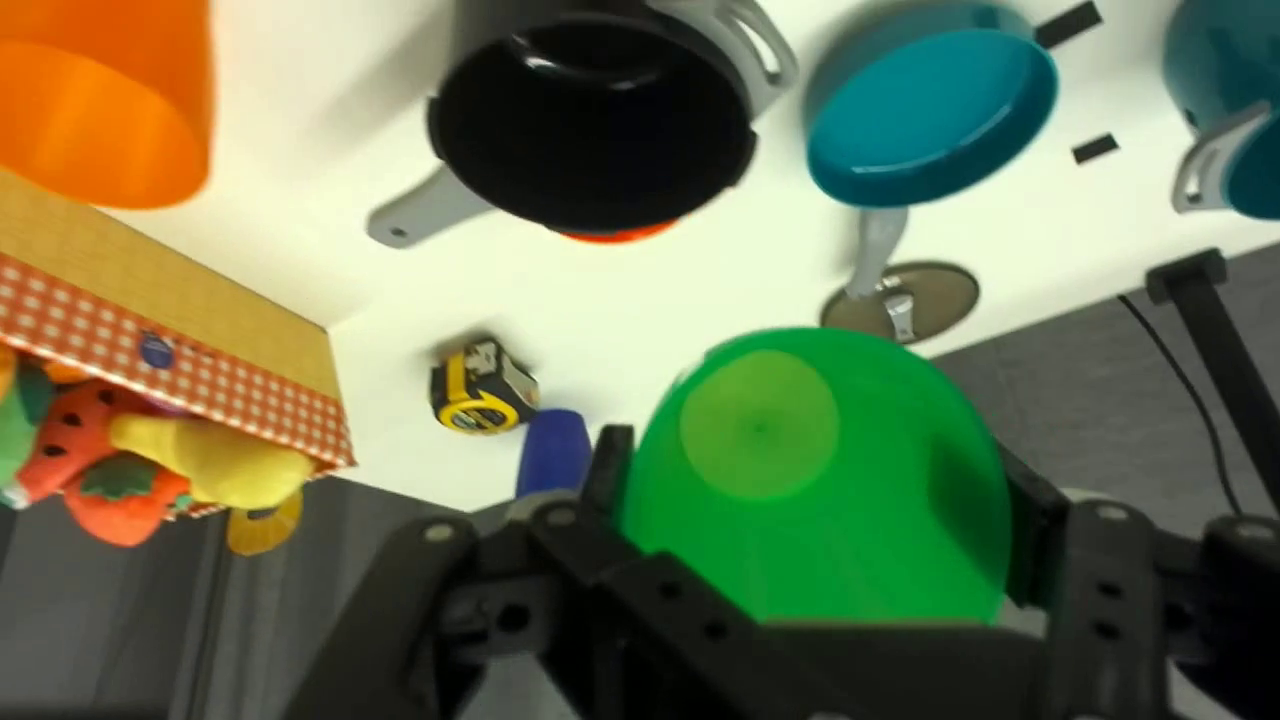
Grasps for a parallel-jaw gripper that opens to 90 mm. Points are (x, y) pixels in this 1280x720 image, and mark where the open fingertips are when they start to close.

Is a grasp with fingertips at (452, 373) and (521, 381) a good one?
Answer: No

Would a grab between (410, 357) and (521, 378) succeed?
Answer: No

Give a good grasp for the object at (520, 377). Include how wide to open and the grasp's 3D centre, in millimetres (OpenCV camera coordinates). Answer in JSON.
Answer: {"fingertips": [[424, 371], [547, 383]], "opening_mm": 90, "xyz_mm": [-116, 11, 543]}

